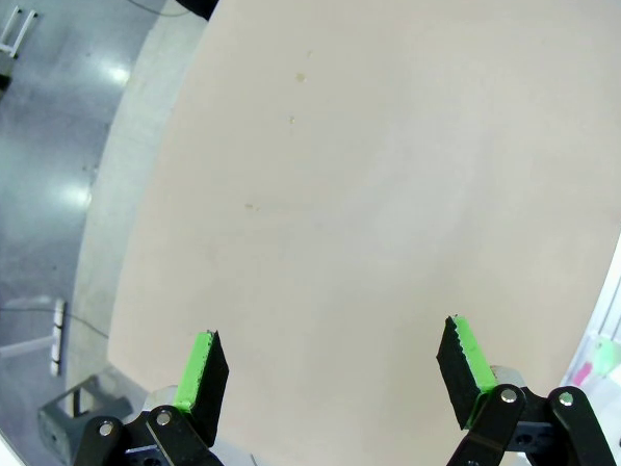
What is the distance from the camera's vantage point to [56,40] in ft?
5.964

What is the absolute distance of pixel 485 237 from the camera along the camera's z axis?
38.4 cm

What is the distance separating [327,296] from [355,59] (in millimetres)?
287

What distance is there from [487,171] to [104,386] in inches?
80.85

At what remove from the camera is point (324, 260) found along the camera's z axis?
1.430ft

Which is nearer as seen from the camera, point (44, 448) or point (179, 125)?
point (179, 125)

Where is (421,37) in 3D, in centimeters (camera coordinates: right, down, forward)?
(13.4, -23.6, 40.1)

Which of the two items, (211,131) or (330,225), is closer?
(330,225)

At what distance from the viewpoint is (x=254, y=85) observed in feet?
1.520

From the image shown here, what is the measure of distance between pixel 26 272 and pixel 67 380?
0.720 meters

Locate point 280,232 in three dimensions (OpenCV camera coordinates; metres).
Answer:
(-0.036, -0.001, 0.452)

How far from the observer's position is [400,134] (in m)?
0.410

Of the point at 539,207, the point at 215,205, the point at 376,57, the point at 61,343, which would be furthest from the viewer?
the point at 61,343

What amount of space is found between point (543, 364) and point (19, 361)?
289.3 centimetres

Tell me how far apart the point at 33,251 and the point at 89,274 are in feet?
1.916

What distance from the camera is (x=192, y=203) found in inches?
19.22

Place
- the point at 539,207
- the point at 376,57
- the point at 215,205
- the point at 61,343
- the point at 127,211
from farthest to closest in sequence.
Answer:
1. the point at 61,343
2. the point at 127,211
3. the point at 215,205
4. the point at 376,57
5. the point at 539,207

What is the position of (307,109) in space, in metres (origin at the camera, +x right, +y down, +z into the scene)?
(-0.004, -0.150, 0.443)

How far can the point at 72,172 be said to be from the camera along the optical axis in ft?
5.692

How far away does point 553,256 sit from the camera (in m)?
0.359

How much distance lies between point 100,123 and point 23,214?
0.890m

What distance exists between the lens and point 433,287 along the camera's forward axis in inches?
15.73
